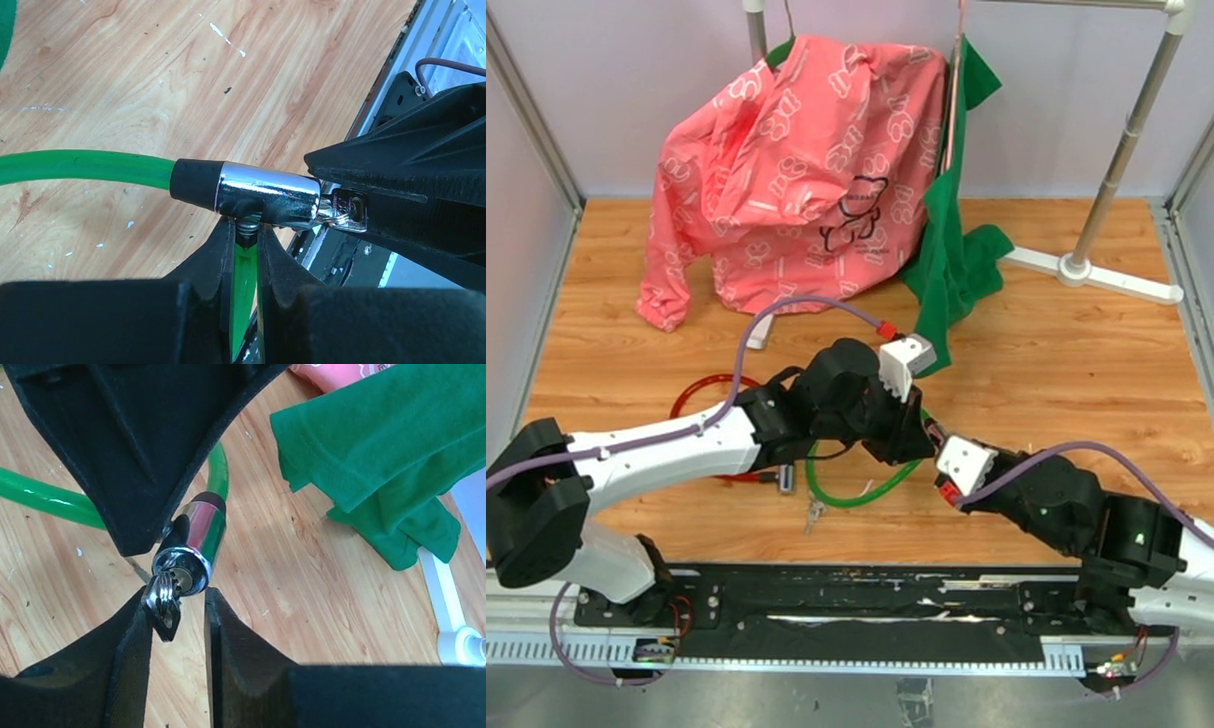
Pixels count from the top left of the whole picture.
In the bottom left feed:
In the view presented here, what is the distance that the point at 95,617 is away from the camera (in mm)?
277

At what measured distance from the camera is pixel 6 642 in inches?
9.39

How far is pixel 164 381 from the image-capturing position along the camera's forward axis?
11.0cm

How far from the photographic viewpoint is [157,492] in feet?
0.44

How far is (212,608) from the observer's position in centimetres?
11.8

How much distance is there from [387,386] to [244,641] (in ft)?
0.54

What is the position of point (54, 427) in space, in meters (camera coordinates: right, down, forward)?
(-0.054, -0.034, 0.109)

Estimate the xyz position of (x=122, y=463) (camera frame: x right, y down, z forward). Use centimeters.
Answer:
(-3.9, -2.7, 12.6)

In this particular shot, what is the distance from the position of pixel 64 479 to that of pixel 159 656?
0.15 metres

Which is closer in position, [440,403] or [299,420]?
[440,403]

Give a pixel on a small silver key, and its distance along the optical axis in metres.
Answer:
[164,603], 0.127 metres

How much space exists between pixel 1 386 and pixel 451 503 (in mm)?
631

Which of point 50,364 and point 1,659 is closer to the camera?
point 50,364

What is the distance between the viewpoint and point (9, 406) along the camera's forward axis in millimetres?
271

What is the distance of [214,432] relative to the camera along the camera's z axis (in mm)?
116

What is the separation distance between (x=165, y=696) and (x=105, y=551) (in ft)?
0.39

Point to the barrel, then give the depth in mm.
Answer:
(194, 536), 142 mm

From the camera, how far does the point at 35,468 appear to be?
0.27m
